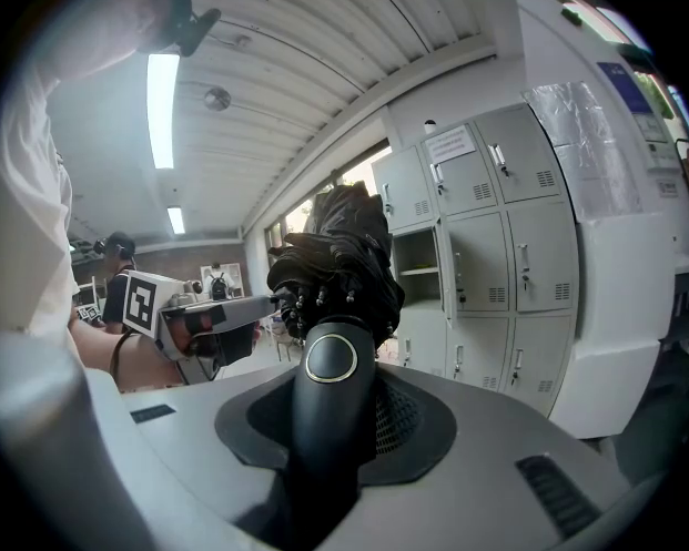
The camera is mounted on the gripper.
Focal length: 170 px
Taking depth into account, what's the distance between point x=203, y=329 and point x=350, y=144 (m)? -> Around 2.17 m.
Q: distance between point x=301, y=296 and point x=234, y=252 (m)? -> Around 5.02 m.
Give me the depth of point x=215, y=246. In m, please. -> Around 3.71 m.
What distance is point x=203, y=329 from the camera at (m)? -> Around 0.15 m.
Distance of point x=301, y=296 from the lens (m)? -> Around 0.11 m.
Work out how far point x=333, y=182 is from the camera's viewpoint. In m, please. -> Around 2.17 m.
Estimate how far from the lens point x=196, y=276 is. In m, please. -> Around 3.35 m.
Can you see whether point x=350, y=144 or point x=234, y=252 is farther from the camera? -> Point x=234, y=252.
